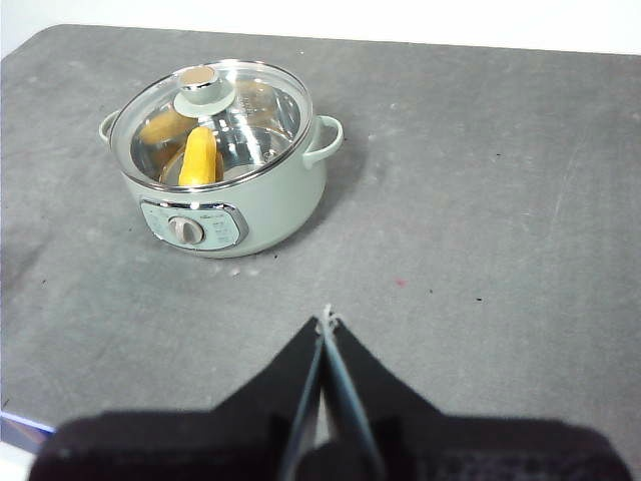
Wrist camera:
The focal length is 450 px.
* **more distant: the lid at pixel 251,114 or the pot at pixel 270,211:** lid
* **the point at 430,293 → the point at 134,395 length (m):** 0.34
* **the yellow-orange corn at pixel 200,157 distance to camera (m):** 0.56
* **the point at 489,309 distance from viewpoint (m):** 0.49
